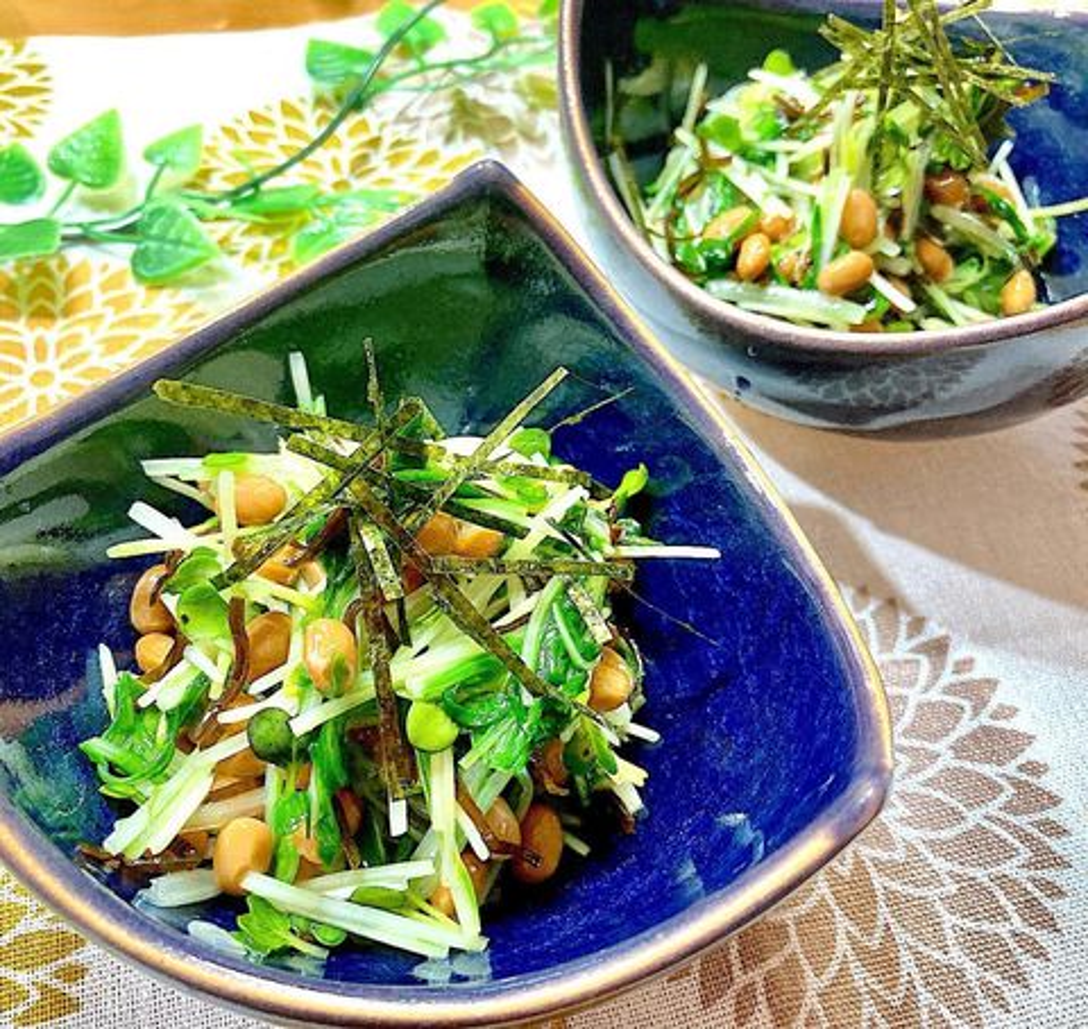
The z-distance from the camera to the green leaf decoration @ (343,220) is 44.6 cm.
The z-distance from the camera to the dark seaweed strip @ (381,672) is 30.5 cm.
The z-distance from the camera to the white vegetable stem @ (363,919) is 30.1 cm.
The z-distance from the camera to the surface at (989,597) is 39.9 cm.
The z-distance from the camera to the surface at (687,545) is 35.1 cm.
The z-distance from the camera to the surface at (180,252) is 43.4 cm.
